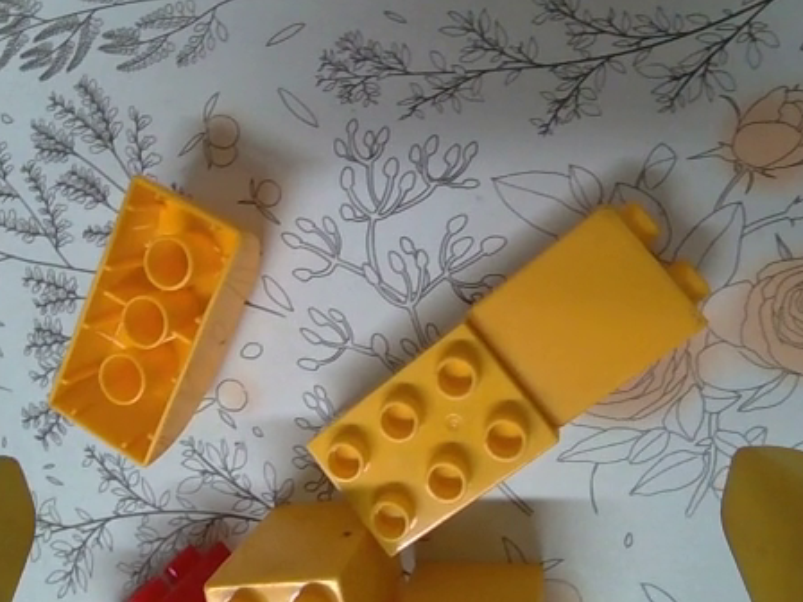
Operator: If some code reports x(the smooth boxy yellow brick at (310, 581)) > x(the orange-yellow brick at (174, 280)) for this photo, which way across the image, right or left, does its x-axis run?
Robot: right
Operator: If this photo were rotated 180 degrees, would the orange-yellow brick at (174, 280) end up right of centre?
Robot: yes
